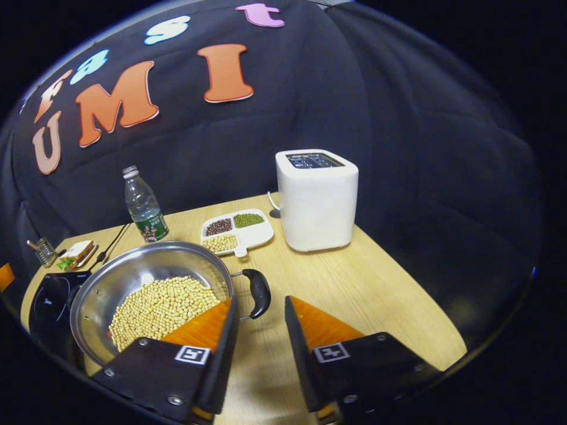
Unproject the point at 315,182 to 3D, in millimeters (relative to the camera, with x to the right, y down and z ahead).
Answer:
(45, -48, 259)

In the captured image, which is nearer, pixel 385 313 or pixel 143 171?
pixel 385 313

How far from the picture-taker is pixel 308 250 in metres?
0.31

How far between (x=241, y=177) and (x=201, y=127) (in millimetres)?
235

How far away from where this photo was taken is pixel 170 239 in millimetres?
329

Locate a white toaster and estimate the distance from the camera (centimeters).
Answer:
(316, 197), 27.0 centimeters

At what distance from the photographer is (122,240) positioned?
1.272 ft

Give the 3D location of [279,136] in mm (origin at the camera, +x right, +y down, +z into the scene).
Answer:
(-6, -288, 583)

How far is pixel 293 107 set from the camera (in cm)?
54.9

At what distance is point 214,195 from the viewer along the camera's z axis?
613mm

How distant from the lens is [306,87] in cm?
52.6

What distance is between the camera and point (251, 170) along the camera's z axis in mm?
610

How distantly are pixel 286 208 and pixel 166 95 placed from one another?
56.8 centimetres

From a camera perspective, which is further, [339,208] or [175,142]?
[175,142]

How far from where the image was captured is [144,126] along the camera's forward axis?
0.43m

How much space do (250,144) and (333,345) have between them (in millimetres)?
611

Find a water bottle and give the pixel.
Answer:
[146, 205]

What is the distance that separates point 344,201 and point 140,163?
61.7 centimetres

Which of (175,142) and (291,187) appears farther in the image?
(175,142)

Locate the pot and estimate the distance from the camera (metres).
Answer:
(146,265), 0.244 metres

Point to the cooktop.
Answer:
[48,301]
